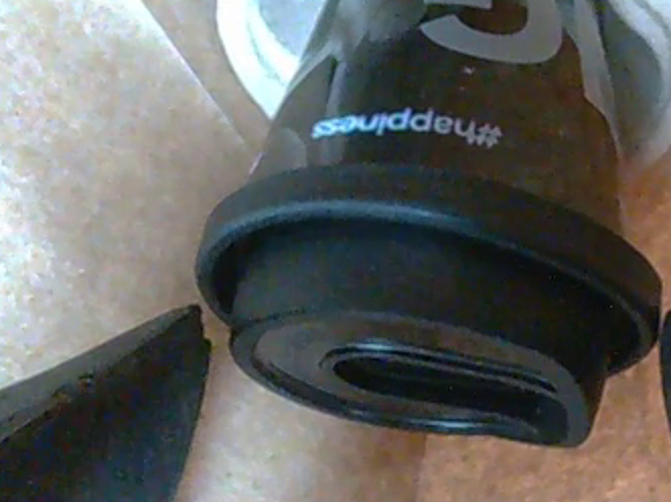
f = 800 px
| measured depth of the takeout coffee at (444, 193) | 11.6 cm |
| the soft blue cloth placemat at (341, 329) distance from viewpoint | not visible |
